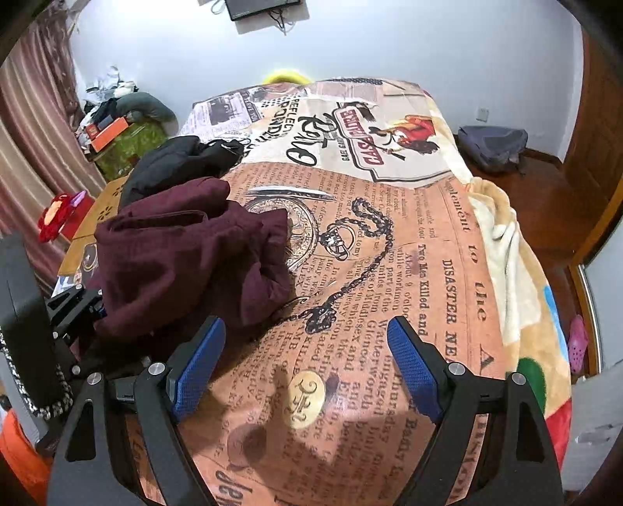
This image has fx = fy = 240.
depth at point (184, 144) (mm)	473
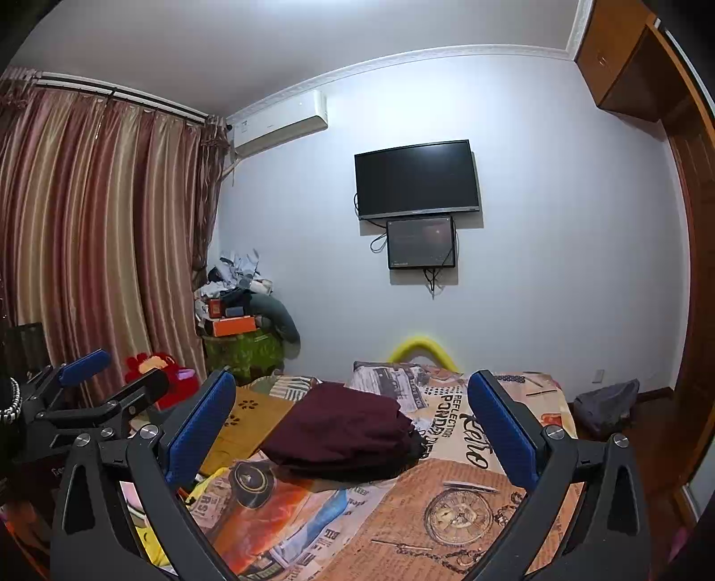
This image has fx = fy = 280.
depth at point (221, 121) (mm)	1952
